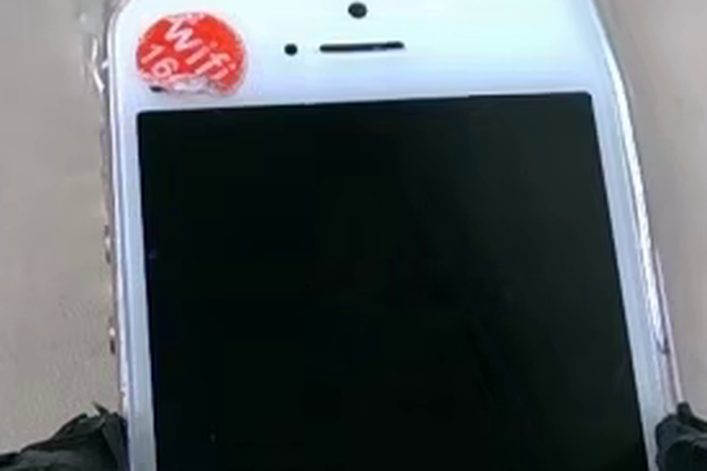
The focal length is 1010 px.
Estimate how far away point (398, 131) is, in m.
0.11
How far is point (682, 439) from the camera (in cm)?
9.3
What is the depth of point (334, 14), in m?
0.11
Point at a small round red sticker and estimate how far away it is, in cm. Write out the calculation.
Pixel: (190, 52)
Opposite edges: (137, 52), (244, 52)
Size in pixels = 244 - 137 = 107 px
Physical size ≈ 1.1 cm
Distance = focal length · physical size / size in pixels = 1010 · 1.1 / 107 = 10.4 cm
